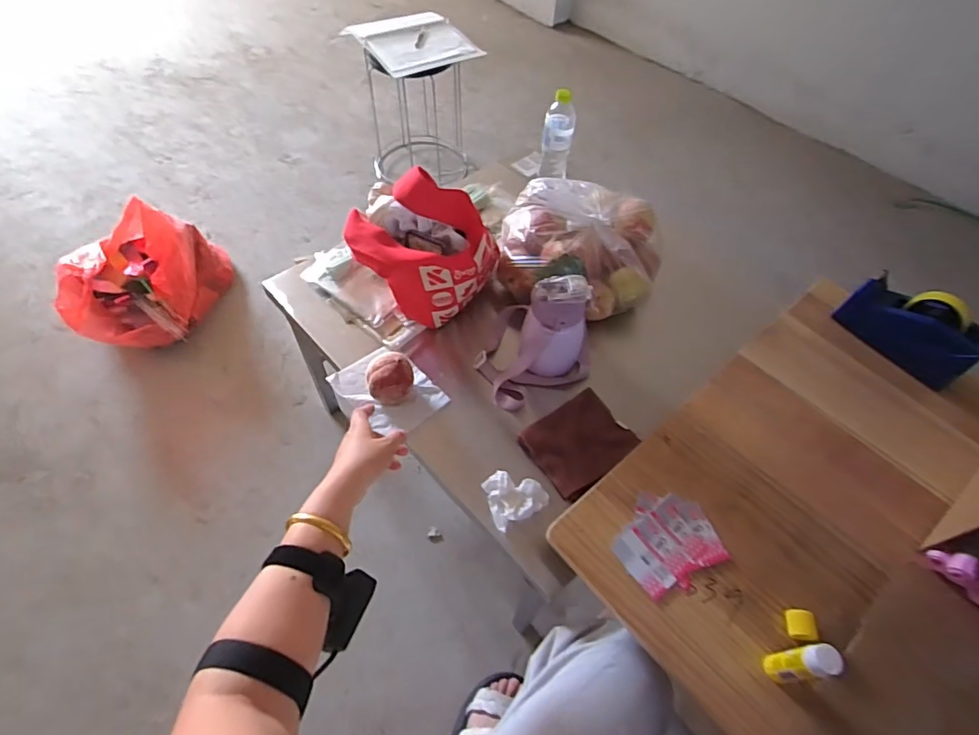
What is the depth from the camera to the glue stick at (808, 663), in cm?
56.5
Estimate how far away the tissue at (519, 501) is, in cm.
76.6
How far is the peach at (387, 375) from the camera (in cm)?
85.1
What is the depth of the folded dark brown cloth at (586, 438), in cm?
81.9
